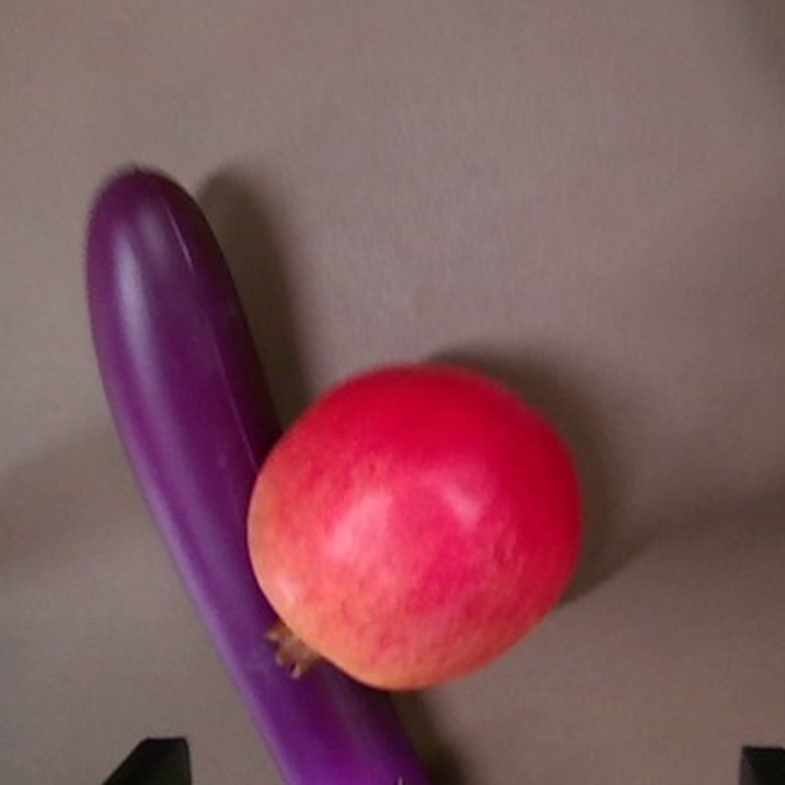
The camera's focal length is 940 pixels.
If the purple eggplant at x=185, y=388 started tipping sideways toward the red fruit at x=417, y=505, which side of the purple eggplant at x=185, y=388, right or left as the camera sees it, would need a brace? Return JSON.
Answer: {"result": "right"}
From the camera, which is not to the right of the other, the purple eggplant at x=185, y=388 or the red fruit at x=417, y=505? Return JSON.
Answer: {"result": "the purple eggplant"}
